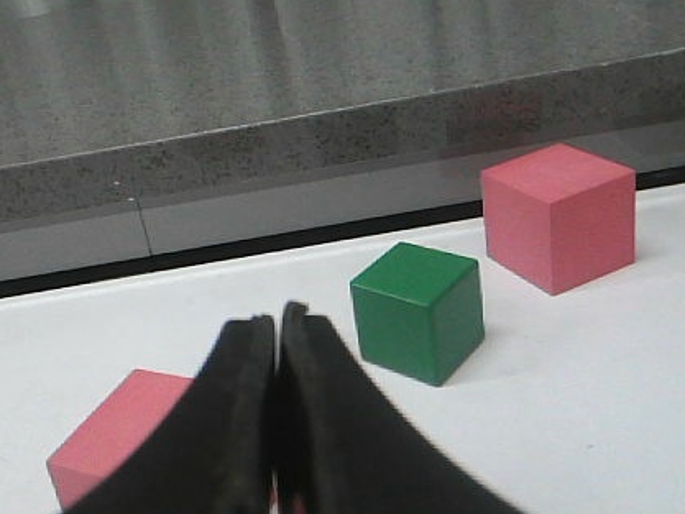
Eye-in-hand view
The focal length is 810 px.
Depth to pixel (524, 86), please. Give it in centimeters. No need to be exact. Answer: 52cm
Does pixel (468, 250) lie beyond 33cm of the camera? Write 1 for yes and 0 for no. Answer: 1
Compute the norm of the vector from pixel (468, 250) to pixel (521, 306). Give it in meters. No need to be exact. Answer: 0.07m
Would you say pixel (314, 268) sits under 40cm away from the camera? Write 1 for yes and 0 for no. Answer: 0
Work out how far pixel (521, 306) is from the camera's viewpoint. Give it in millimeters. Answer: 468mm
